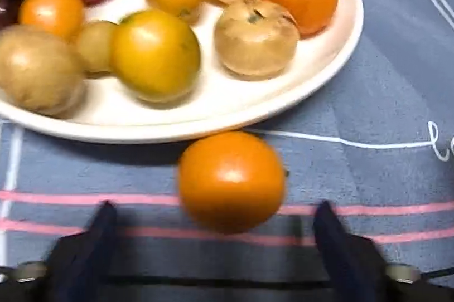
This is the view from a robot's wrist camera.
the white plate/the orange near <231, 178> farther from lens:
the white plate
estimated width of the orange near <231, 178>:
4 centimetres
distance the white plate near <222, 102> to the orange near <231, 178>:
5 centimetres
